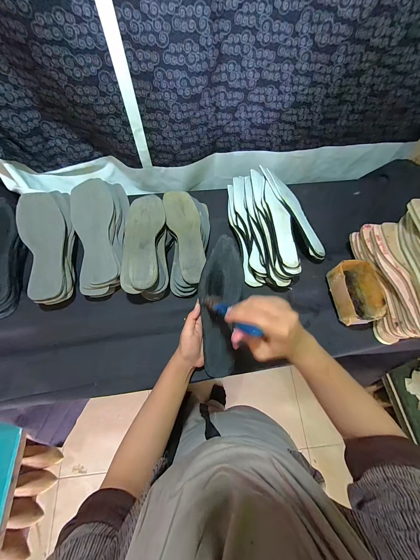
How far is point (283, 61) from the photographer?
0.532m

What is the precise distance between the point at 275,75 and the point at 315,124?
0.676 ft

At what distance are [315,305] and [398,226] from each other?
234mm

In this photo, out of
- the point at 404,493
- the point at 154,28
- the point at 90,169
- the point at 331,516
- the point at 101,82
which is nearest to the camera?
the point at 331,516

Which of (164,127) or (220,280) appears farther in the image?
(164,127)

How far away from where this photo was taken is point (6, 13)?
15.02 inches

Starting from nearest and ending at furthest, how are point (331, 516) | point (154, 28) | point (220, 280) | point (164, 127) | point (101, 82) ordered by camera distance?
1. point (331, 516)
2. point (220, 280)
3. point (154, 28)
4. point (101, 82)
5. point (164, 127)

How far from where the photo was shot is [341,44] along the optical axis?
0.512 metres

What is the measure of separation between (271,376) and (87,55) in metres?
1.465

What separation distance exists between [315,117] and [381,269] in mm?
503

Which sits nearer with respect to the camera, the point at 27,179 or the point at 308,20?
the point at 308,20

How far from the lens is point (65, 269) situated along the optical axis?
18.21 inches

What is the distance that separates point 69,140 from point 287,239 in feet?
2.191

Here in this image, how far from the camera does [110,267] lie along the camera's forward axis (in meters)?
0.453

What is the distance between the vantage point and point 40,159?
0.619 meters

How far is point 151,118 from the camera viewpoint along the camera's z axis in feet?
1.863

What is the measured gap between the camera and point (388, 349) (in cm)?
70.4

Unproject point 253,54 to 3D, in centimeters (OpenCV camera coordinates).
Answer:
(10.0, -52.4, 51.6)

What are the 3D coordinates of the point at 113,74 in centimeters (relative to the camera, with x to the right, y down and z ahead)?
(-20.9, -44.7, 48.3)

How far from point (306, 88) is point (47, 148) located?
724 mm

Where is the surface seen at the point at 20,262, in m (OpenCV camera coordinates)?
(-0.419, -0.040, 0.490)

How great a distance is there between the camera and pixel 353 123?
69.4 centimetres

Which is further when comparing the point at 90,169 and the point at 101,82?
the point at 90,169
